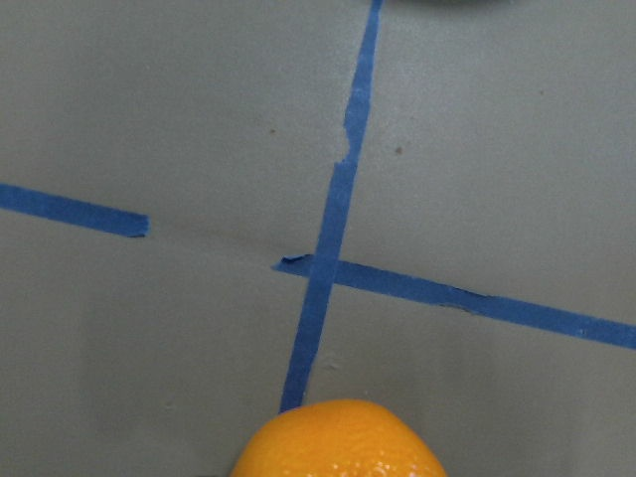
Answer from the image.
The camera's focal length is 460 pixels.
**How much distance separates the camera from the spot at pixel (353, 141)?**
20.4cm

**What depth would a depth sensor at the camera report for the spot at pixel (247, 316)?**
18.8cm

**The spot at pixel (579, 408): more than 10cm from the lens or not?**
Yes

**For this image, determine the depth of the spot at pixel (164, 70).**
20.1cm

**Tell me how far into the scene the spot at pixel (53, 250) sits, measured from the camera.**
18.6cm

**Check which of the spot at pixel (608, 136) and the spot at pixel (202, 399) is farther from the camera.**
The spot at pixel (608, 136)

